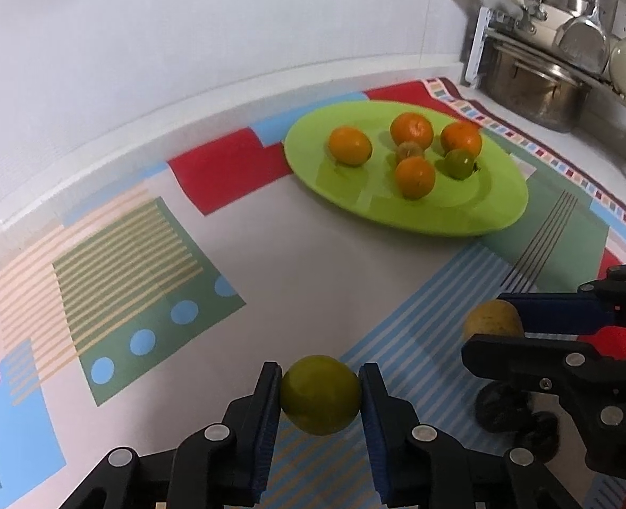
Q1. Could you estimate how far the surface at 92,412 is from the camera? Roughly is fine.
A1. roughly 13 cm

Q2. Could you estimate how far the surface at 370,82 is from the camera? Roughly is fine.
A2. roughly 36 cm

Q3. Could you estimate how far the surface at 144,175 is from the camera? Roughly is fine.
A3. roughly 24 cm

